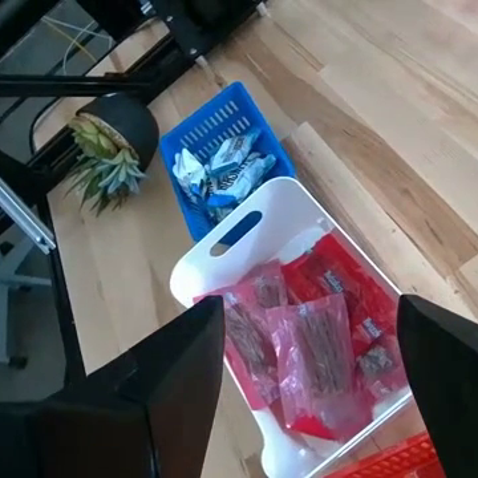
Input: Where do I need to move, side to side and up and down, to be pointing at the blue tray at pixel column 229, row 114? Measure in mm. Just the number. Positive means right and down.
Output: -64, -17
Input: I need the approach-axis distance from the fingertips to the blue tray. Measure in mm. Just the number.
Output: 402
